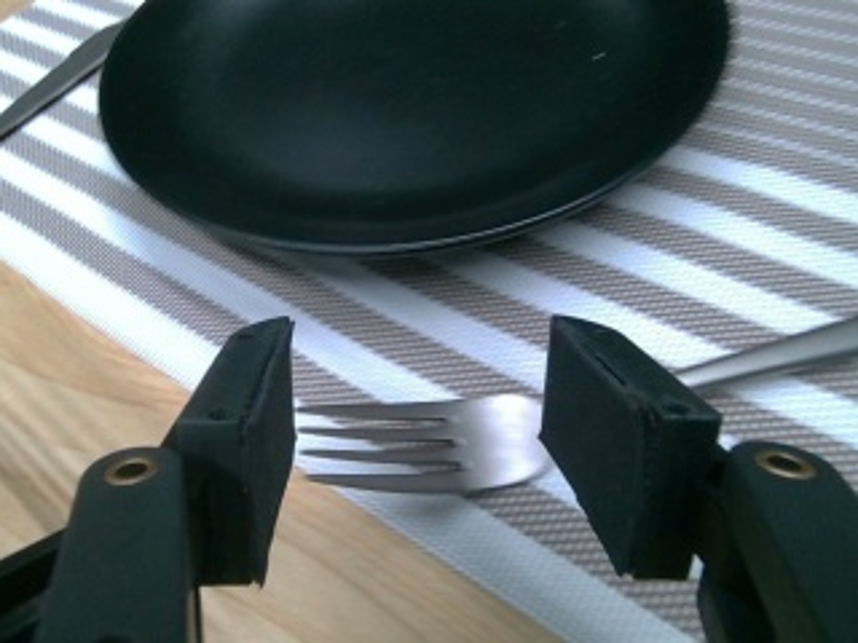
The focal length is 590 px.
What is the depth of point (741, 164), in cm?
17.8
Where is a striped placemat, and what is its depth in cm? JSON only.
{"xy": [773, 234], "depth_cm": 16.2}
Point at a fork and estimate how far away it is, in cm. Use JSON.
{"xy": [473, 435], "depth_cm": 14.3}
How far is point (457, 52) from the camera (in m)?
0.21
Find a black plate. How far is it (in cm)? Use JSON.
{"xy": [339, 127], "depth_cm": 20.2}
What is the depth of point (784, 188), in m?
0.17
